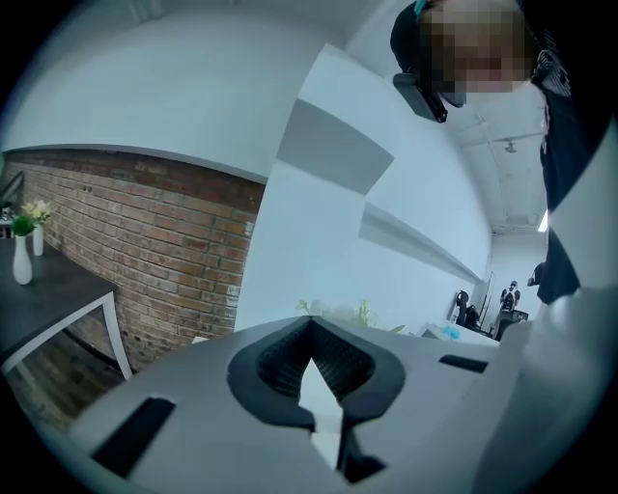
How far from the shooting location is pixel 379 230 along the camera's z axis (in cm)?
86.3

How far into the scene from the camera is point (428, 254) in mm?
1110

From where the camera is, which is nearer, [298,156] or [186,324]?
[298,156]

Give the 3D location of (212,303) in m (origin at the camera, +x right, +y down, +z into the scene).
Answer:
(-0.451, 0.270, 0.583)

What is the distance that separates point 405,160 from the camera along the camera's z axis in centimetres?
71.4

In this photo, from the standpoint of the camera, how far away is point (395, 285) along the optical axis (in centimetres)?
96.2

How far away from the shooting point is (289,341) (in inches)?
3.21

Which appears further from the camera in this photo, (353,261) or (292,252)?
(353,261)

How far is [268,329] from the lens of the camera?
0.086m

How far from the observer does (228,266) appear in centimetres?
59.9

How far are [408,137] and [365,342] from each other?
1.218 meters

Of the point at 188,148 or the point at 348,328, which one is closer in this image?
the point at 348,328

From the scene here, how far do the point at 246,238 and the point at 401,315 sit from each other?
1.293 meters

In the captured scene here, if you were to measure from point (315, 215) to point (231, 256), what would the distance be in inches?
16.08

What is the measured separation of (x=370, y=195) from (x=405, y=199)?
0.284 metres

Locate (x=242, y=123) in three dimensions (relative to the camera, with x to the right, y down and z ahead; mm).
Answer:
(-259, -478, 439)

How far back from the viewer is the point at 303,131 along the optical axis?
0.386 metres

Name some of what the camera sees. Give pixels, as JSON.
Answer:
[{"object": "brick wall", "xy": [145, 241]}]
